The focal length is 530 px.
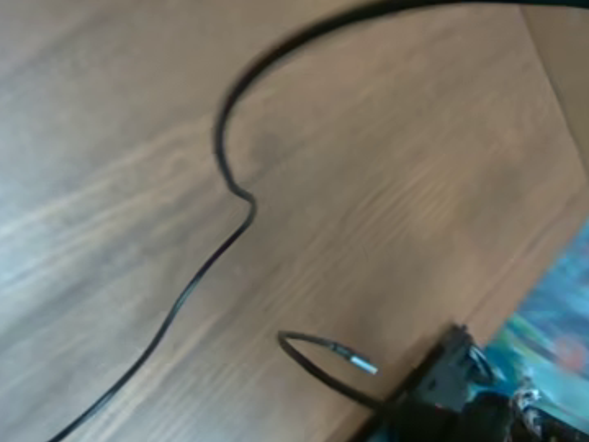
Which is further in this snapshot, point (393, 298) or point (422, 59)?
point (422, 59)

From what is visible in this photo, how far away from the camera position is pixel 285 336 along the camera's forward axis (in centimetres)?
53.4

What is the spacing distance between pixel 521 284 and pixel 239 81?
19.41 inches

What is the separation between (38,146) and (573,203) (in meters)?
0.783

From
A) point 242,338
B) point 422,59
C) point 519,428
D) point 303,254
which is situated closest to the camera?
point 519,428

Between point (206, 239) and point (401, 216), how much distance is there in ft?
0.845

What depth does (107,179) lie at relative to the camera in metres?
0.448

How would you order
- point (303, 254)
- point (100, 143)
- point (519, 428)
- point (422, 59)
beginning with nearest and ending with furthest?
1. point (519, 428)
2. point (100, 143)
3. point (303, 254)
4. point (422, 59)

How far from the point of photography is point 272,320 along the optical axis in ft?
1.728

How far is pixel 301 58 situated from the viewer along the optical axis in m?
0.585

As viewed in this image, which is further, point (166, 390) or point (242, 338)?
point (242, 338)

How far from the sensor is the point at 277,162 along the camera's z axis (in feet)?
1.809

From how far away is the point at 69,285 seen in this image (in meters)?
0.420

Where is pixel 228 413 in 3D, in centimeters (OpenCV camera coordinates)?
(-6.2, 18.0, 48.8)

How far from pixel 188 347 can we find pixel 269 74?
288mm

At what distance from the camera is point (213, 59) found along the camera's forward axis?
521 millimetres

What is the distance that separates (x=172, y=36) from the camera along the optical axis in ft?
1.637

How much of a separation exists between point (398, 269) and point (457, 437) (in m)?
0.212

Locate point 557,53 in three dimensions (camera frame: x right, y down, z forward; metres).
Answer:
(0.392, -0.251, 0.835)

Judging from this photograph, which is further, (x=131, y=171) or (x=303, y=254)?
(x=303, y=254)

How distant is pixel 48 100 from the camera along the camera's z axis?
42.7 cm

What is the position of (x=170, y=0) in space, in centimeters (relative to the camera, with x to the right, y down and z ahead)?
(-11.8, -20.8, 50.2)
